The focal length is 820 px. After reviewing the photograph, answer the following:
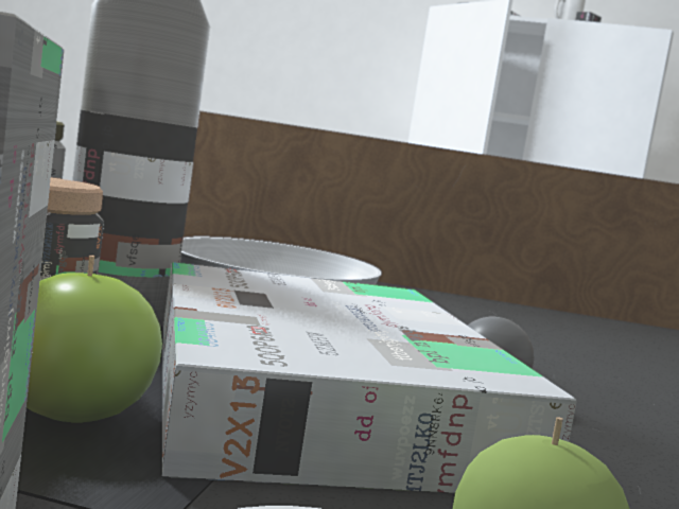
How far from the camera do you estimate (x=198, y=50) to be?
606mm

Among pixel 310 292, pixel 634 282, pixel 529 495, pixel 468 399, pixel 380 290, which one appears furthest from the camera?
pixel 634 282

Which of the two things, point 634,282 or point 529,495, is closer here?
point 529,495

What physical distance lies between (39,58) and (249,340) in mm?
205

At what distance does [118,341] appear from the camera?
0.387 m

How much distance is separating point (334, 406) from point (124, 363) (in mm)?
103

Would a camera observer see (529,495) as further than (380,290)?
No

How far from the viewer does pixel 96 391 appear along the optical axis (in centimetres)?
38.5

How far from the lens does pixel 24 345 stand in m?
0.286

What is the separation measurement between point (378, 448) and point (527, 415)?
0.076 meters

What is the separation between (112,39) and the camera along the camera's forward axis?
1.902ft

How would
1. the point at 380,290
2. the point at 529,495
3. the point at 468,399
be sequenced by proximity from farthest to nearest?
1. the point at 380,290
2. the point at 468,399
3. the point at 529,495

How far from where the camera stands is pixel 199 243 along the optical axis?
77.5 cm

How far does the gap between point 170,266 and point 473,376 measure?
0.969 feet

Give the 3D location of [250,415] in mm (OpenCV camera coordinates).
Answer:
(-40, 72, 367)

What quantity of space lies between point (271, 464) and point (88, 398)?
0.093m

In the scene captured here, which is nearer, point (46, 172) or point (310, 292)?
point (46, 172)

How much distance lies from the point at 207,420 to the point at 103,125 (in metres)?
0.301

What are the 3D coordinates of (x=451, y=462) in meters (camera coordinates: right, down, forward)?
(0.054, 0.100, 0.391)

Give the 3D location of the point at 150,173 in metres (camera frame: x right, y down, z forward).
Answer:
(-0.138, -0.059, 0.595)

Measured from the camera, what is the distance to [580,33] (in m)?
2.171

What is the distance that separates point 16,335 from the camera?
10.43 inches

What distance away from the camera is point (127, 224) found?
59.5 cm
